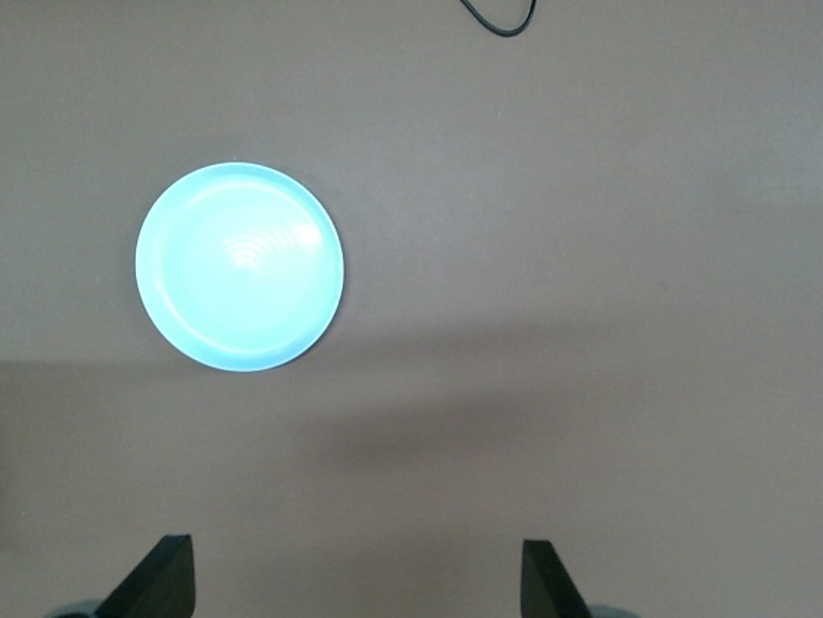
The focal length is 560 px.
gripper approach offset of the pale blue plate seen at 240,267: 0.362 metres
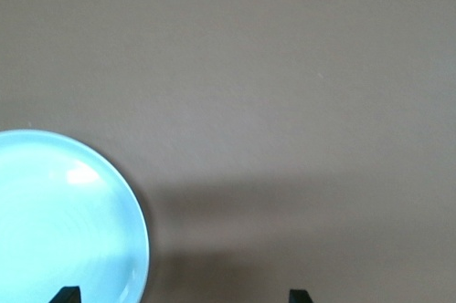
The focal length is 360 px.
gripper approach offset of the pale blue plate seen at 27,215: 0.119 metres
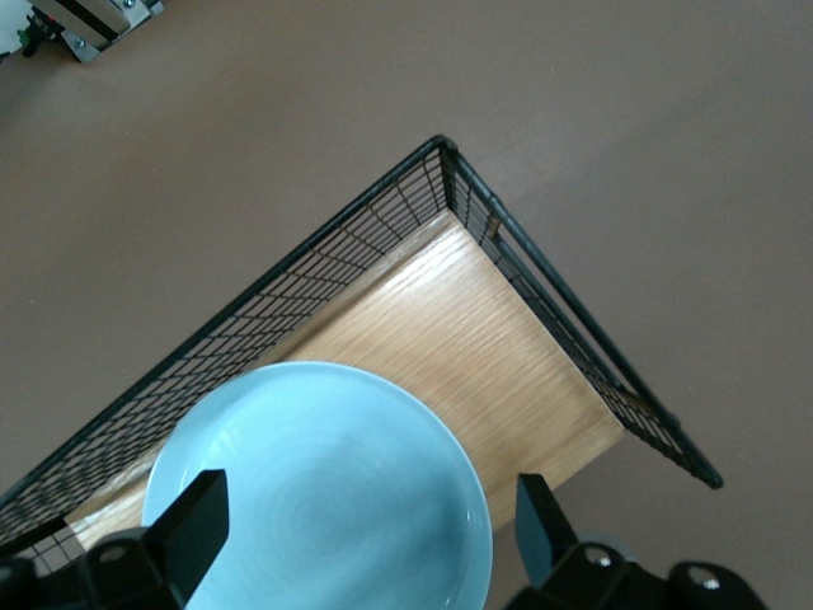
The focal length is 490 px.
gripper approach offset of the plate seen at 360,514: 0.075 metres
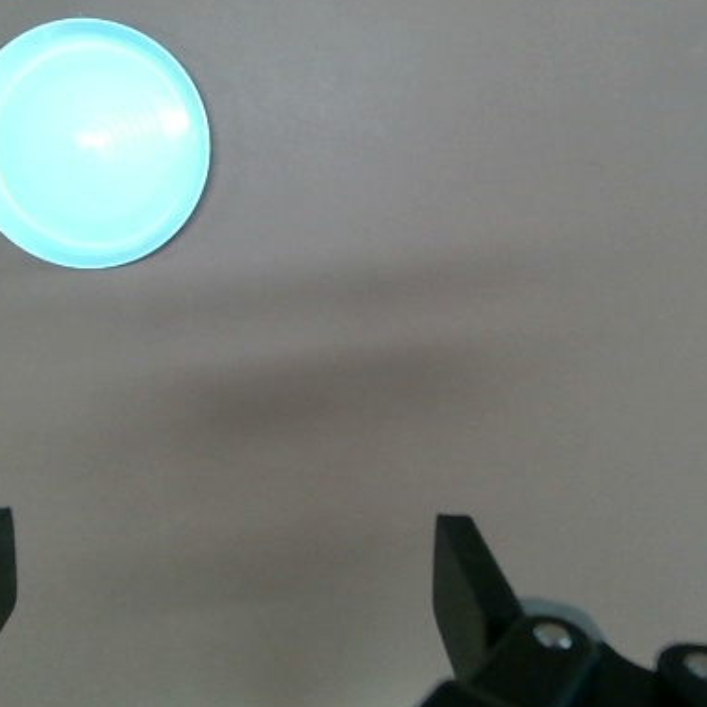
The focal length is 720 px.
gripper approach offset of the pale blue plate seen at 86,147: 0.400 metres
